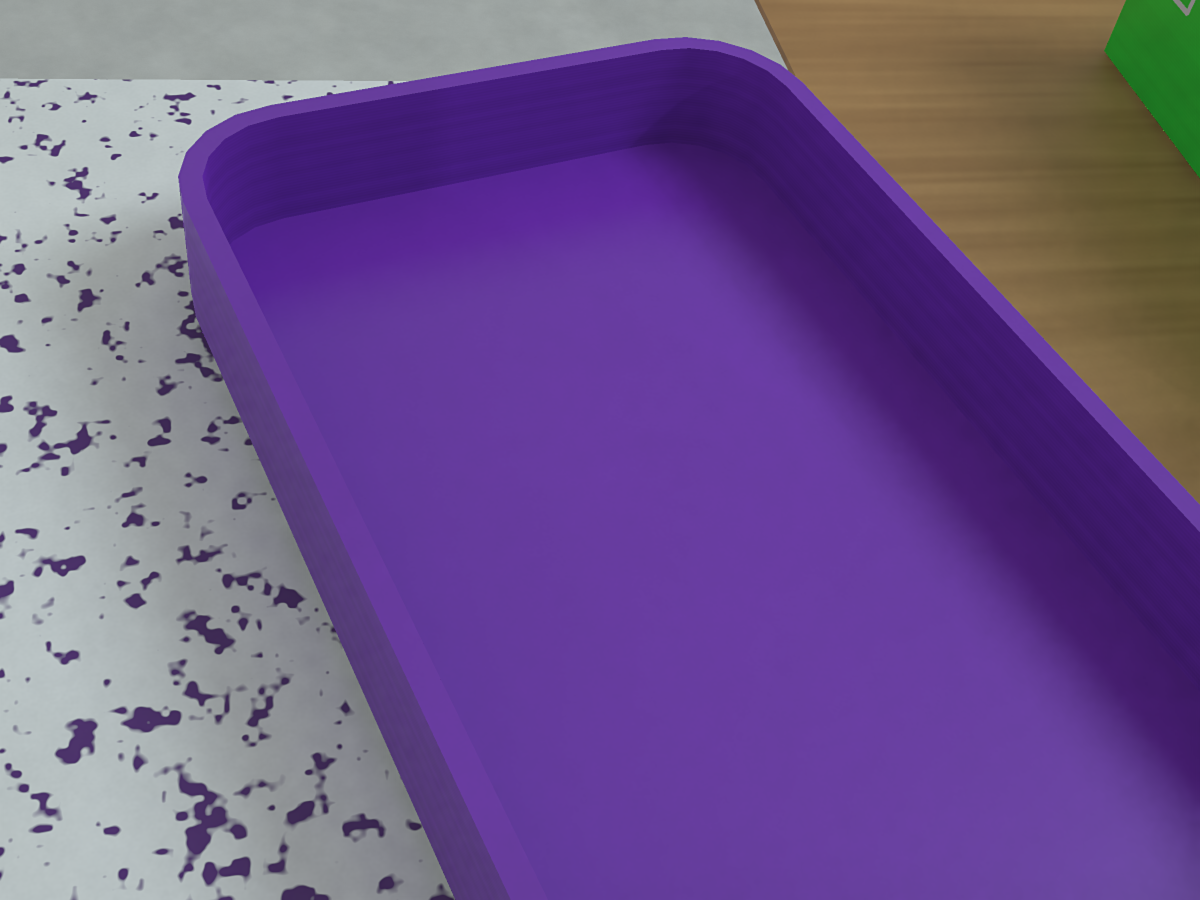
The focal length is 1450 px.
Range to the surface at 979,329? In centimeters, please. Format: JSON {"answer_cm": 25.8}
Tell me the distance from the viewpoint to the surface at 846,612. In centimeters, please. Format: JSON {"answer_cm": 23.4}
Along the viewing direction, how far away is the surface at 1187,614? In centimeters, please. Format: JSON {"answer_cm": 23.0}
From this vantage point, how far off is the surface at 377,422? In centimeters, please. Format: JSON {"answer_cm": 24.9}
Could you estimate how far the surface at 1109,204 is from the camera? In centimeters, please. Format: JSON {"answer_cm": 32.4}
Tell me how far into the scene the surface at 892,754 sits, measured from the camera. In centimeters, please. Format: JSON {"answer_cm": 21.7}
